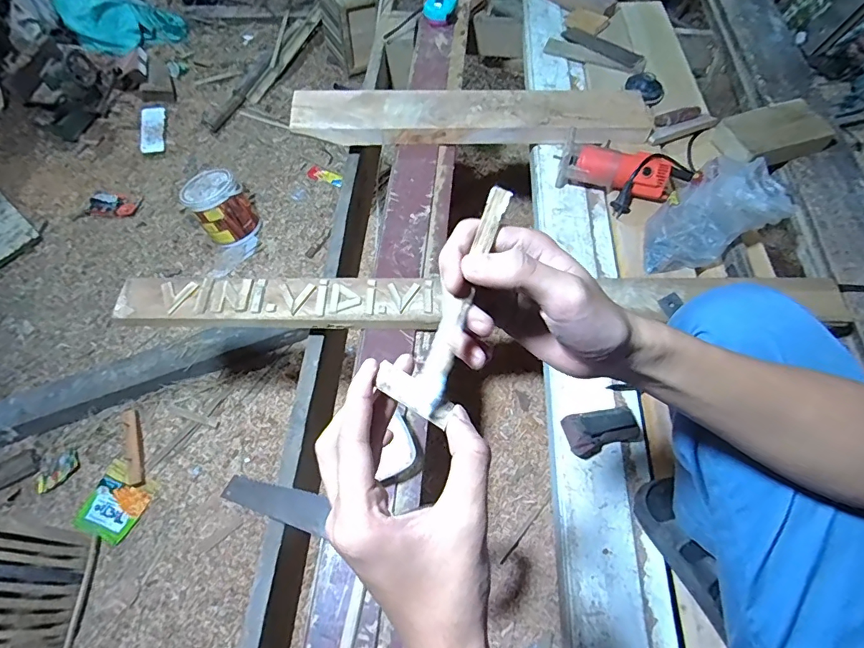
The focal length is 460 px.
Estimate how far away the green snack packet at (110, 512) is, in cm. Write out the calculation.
Edge pixels: (125, 462), (79, 530)
Physical size ≈ 21.5 cm
Apparent size = √((125 − 79)² + (530 − 462)²) = 82 px
Depth = focal length × physical size / apparent size = 460 × 21.5 / 82 = 120.6 cm
